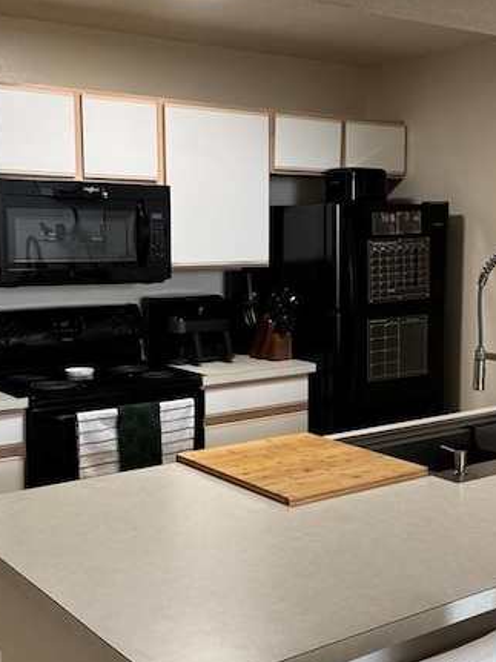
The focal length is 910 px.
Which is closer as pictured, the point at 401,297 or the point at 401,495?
the point at 401,495

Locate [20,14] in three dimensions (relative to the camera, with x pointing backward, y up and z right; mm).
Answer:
(-3845, 1319, -944)

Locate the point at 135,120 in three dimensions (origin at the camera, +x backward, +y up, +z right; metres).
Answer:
(-3.88, 0.89, -0.47)

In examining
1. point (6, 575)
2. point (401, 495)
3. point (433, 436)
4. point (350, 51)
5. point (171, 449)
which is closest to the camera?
point (6, 575)

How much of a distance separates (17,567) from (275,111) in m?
3.34

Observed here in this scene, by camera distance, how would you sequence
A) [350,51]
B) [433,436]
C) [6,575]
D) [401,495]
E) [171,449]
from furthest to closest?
[350,51], [171,449], [433,436], [401,495], [6,575]

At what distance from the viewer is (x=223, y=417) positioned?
3.96m

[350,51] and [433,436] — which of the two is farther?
[350,51]

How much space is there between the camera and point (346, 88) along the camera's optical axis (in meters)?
4.95

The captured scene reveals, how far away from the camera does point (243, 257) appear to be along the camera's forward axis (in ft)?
14.0

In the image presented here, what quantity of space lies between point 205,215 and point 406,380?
1232mm

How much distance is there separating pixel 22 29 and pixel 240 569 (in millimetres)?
2996

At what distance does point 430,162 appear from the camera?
4.66m

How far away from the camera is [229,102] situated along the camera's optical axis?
178 inches

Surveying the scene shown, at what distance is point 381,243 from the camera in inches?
165

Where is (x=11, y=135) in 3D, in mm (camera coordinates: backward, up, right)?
(-3596, 759, -917)

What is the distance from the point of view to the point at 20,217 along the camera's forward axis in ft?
12.0

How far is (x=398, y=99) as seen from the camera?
4844 millimetres

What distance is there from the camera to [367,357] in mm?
4205

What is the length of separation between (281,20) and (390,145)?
106 centimetres

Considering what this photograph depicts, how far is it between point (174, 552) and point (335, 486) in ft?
1.62

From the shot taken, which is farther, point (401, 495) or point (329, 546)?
point (401, 495)

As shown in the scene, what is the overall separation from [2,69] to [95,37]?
471 mm
